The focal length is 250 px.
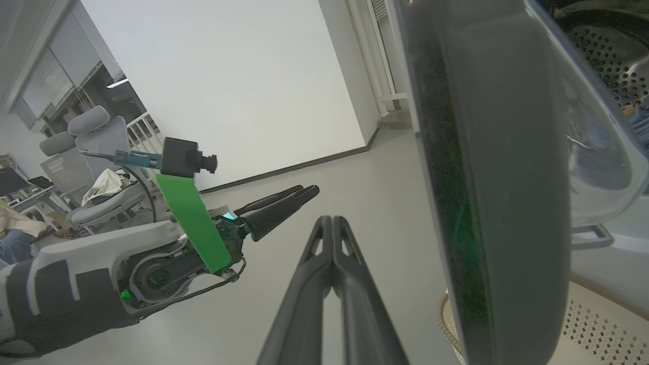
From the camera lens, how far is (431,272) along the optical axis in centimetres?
62.4

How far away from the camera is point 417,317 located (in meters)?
0.538

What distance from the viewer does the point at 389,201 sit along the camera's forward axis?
991mm

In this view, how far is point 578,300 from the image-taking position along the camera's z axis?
38.7cm

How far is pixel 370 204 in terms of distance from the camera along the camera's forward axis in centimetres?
102.6

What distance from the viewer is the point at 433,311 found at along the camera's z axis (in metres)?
0.540

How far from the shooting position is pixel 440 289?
580mm

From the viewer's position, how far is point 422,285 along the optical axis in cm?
60.4
